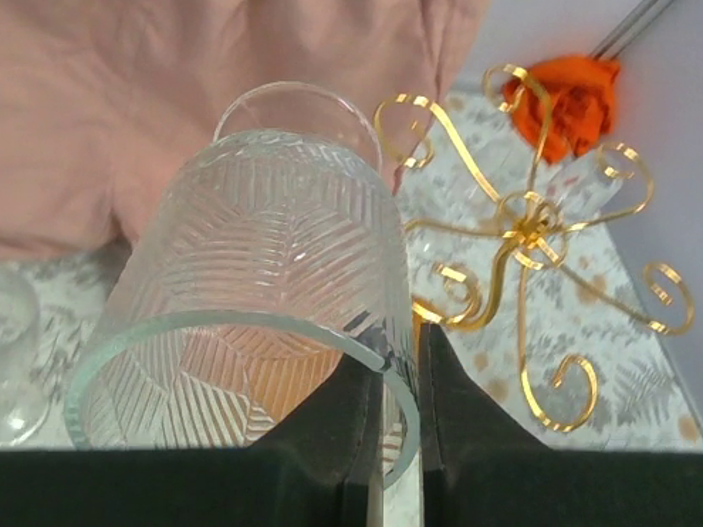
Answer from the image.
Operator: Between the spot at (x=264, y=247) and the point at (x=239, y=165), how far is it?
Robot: Roughly 1.1 inches.
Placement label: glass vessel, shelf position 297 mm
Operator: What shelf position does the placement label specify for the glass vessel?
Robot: The label specifies a shelf position of 297 mm.
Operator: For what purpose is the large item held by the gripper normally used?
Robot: Holding drinks or other contents
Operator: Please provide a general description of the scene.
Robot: A gripper holds a clear, textured glass vessel above a surface with a pale leaf pattern. A metallic object with curled arms stands to the right, near a bright orange item. Pink fabric lies across the upper left, and other clear glassware is partly visible.
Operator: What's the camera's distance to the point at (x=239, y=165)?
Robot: Maybe 5.5 inches.
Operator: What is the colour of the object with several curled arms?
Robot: Gold
